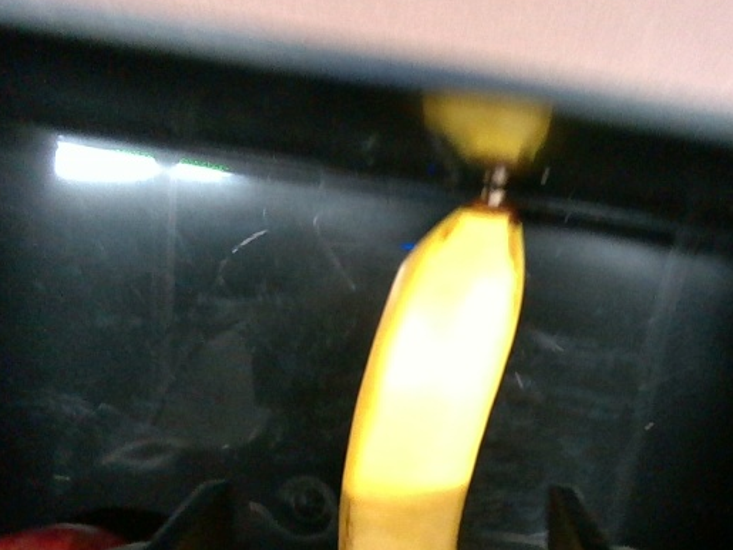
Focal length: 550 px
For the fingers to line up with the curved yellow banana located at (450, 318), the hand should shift 17 mm right.
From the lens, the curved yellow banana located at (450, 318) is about 135 mm away.
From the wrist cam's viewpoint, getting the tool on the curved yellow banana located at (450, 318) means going up.
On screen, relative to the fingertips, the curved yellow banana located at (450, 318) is higher.
